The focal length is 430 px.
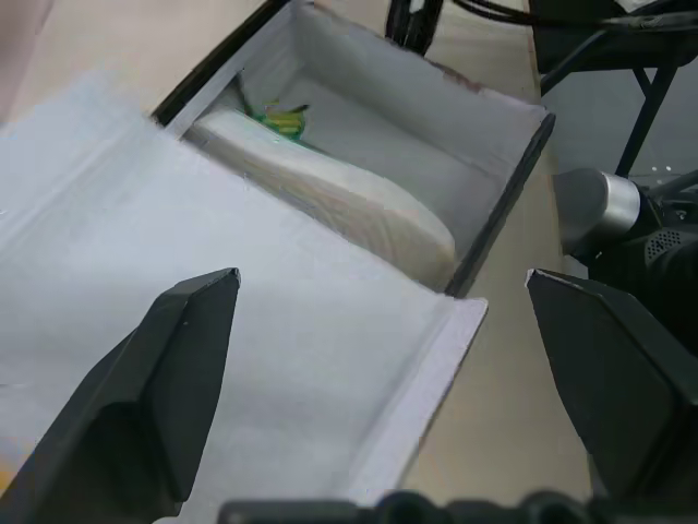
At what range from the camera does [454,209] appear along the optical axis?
0.263 metres

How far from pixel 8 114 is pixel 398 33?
0.249 m

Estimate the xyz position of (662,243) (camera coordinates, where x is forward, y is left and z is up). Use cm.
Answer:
(32.0, -23.6, 1.5)

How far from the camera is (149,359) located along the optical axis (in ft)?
0.208

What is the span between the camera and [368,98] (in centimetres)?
28.5

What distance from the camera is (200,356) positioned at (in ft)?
0.255

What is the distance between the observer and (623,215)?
36.0cm

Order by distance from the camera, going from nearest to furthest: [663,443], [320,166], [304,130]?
[663,443] → [320,166] → [304,130]

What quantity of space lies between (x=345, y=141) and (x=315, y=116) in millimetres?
28

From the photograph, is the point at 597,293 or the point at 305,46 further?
the point at 305,46

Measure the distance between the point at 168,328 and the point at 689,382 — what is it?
0.258 feet

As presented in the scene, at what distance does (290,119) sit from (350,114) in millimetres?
41

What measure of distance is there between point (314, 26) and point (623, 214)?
29.1 centimetres

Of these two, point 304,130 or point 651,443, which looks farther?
point 304,130

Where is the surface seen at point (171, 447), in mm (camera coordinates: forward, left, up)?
(66, 28, -29)

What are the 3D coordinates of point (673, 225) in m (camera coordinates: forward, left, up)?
(0.338, -0.259, 0.030)

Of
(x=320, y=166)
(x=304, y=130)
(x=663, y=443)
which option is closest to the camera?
(x=663, y=443)

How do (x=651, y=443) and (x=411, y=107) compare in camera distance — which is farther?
(x=411, y=107)

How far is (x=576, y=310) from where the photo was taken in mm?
84

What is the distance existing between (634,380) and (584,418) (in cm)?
1.7

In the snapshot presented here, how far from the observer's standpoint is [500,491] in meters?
0.208

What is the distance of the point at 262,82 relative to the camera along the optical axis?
0.277m

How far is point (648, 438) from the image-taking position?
65 millimetres
